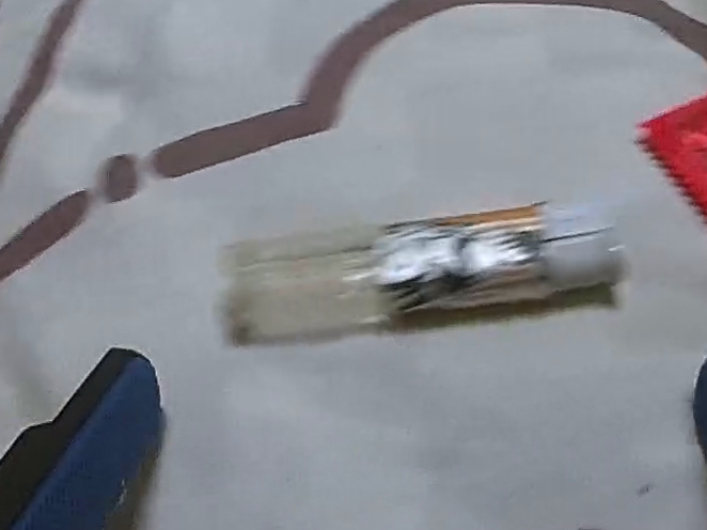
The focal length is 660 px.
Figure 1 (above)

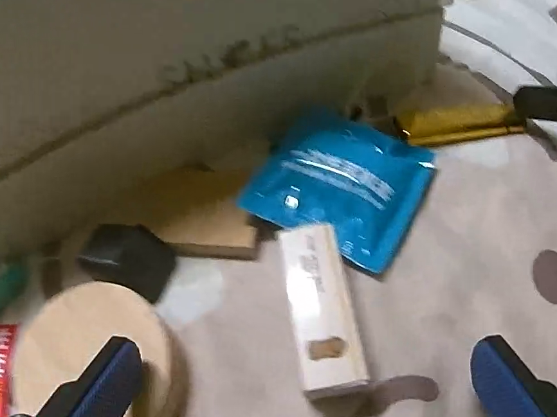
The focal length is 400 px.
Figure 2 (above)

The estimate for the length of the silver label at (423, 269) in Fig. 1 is 3.2 cm.
